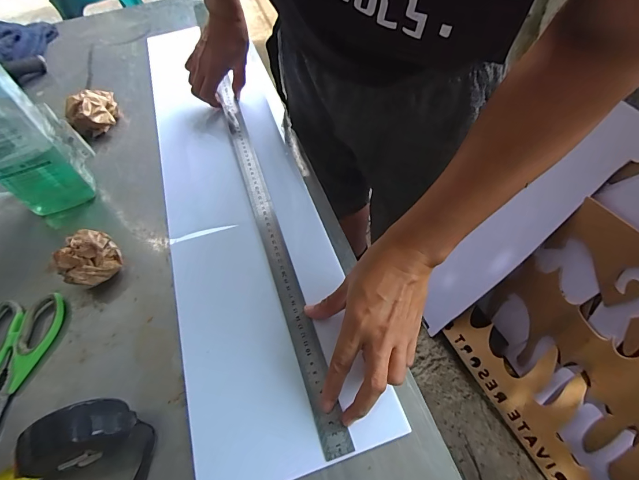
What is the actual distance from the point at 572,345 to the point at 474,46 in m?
0.957

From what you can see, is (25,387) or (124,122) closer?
(25,387)

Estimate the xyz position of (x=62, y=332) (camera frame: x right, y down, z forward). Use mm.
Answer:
(-305, 110, 419)

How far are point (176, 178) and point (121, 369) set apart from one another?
0.284 m

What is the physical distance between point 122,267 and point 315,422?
0.312 meters

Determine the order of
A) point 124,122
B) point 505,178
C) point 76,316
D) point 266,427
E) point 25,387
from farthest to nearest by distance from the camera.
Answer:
point 124,122, point 76,316, point 25,387, point 266,427, point 505,178

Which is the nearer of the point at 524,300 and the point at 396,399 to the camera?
the point at 396,399

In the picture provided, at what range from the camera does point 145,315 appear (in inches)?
16.64

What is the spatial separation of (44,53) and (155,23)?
25.2 cm

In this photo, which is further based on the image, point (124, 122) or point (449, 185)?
point (124, 122)

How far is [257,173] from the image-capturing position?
1.747 feet

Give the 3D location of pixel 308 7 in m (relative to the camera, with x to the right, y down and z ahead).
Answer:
(-0.009, -0.184, 0.282)

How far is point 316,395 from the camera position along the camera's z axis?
354 millimetres

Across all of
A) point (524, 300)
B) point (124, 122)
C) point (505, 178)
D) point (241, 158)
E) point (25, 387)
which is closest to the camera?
point (505, 178)

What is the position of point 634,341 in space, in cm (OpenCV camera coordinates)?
(69.7, 22.4, 78.4)

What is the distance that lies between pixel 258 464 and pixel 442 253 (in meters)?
0.260

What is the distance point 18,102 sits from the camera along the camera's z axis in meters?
0.420

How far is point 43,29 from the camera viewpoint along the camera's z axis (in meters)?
0.859

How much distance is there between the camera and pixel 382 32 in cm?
27.6

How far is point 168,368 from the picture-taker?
0.388m

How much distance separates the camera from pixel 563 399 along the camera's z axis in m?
0.931

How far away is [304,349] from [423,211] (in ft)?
0.622

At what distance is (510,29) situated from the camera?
22.8 centimetres
